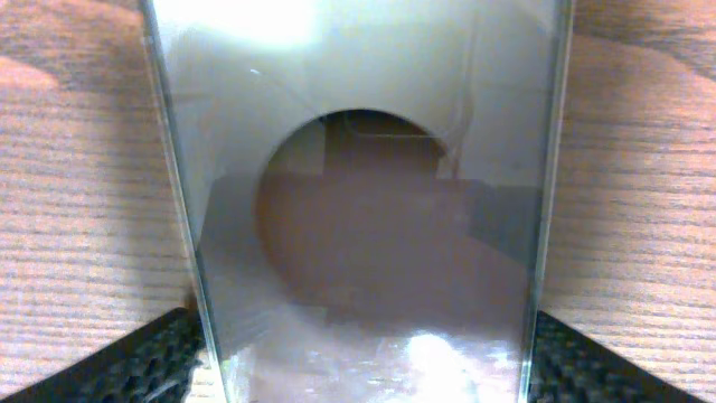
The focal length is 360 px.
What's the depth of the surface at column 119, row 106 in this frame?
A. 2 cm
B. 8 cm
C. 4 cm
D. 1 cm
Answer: B
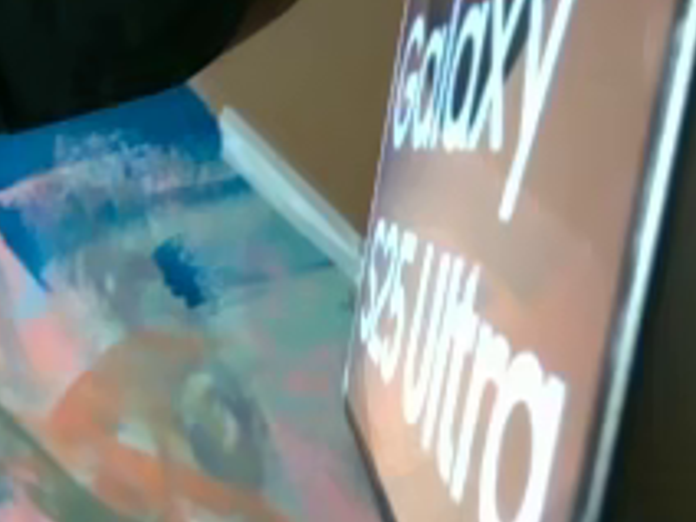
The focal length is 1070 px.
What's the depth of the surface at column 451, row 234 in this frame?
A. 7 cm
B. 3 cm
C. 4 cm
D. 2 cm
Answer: A
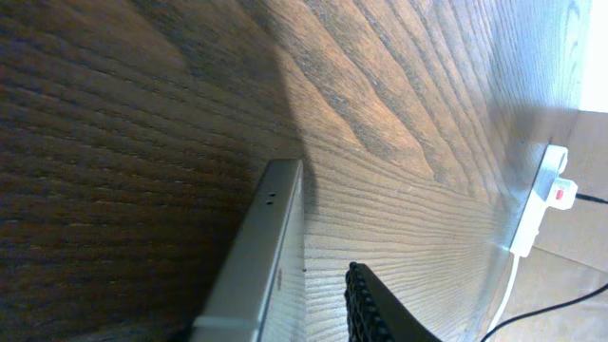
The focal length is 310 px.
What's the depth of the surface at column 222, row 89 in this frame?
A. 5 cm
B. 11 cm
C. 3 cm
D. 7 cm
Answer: D
